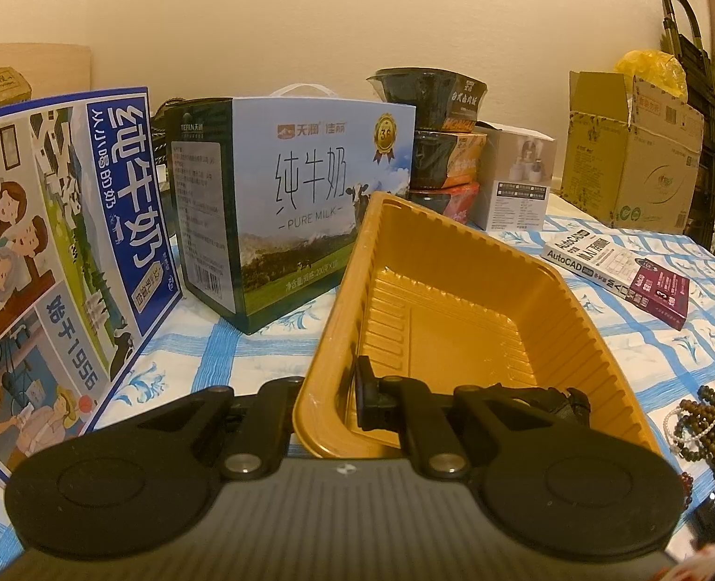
Distance of the golden plastic tray at 448,281 from the lens? Use inches.
About 13.3 inches.
Ranking point 499,74 and the small white box at 518,189 by distance from the camera, which comes out farther?
Point 499,74.
